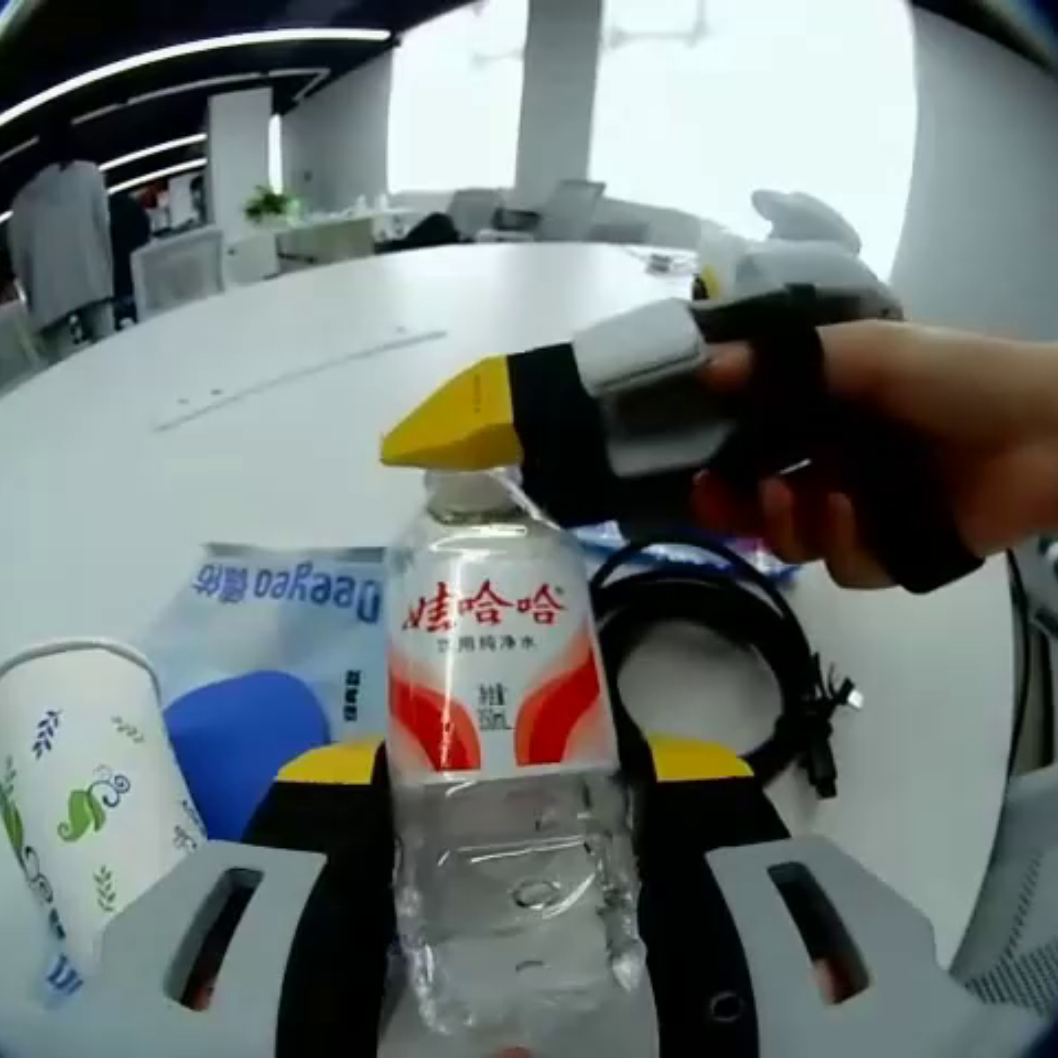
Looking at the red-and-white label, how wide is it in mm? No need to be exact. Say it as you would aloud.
Forty-eight millimetres.

